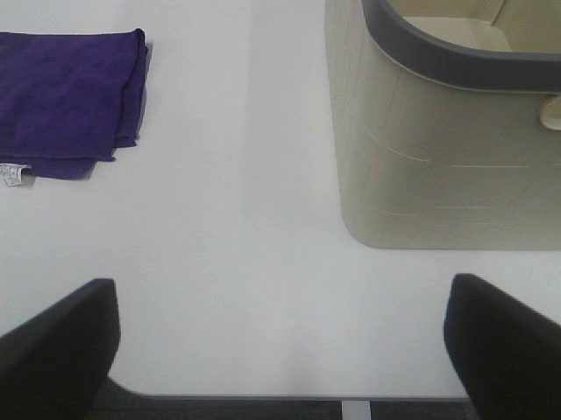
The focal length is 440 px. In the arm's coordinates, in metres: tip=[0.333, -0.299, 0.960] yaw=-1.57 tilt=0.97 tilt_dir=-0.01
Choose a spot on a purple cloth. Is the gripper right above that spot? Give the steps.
Purple cloth: at (73, 87)
Where the gripper would land: below the image
Gap right in the image ≈ -0.197 m
Gap up in the image ≈ 0.298 m
Image right, in the arm's axes = (cos(yaw), sin(yaw)) = (cos(-1.57), sin(-1.57)) = (0.001, -1.000)
Image up, in the arm's axes = (-sin(yaw), cos(yaw)) = (1.000, 0.001)
Move = gap right * image right + gap up * image up = -0.197 * (0.001, -1.000) + 0.298 * (1.000, 0.001) = (0.298, 0.197) m
Goal = tip + move = (0.333, -0.299) + (0.298, 0.197) = (0.631, -0.102) m
Distance to move = sqrt(0.298^2 + 0.197^2) = 0.357 m
Lined up (within 0.02 m)? 0.357 >= 0.02, so no
